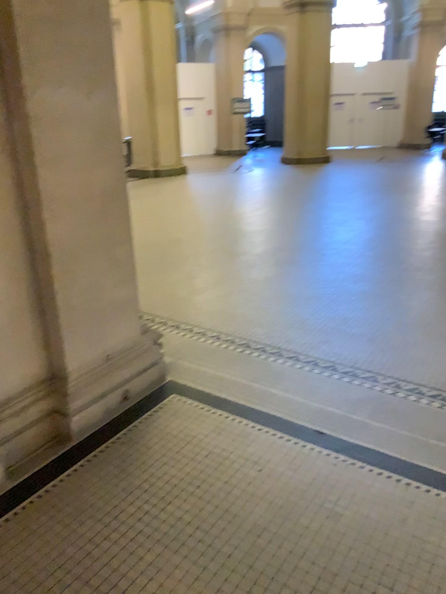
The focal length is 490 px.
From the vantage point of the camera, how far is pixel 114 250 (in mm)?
2662

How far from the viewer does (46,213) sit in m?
2.24

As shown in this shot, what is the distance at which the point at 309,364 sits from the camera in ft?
10.5

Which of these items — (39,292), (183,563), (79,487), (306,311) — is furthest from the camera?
(306,311)

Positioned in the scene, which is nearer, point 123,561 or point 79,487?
point 123,561

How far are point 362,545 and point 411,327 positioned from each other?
213 cm

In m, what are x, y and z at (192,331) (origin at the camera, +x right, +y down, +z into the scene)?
(-0.22, 0.31, 3.70)

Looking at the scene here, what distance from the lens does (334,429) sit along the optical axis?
8.28 feet

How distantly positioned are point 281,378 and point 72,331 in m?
1.29

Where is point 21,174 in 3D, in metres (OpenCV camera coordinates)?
(-0.88, -0.51, 2.17)

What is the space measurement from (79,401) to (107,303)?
1.73 ft

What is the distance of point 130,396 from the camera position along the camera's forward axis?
2.76m

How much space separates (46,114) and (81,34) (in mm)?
411

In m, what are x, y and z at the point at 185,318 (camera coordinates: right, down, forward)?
(-0.29, 0.22, 3.93)

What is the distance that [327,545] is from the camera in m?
1.85

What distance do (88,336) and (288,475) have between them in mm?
1219

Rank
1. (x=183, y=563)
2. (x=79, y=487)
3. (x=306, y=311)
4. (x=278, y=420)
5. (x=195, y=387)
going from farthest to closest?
(x=306, y=311) → (x=195, y=387) → (x=278, y=420) → (x=79, y=487) → (x=183, y=563)

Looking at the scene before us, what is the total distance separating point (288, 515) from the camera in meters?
1.98

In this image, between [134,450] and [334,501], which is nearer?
[334,501]

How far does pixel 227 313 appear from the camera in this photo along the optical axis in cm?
400

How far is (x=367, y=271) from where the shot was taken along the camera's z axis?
484 cm

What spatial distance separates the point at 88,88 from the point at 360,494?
7.19 ft
